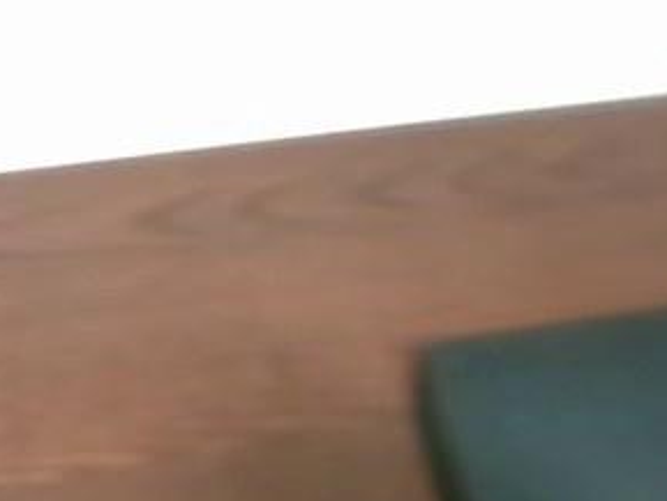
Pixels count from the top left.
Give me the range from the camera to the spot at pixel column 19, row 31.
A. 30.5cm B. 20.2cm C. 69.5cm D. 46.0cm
C
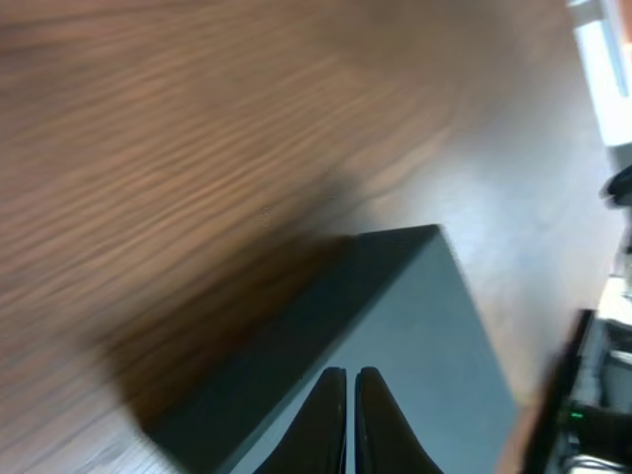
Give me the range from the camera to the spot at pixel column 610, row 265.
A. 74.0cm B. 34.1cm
A
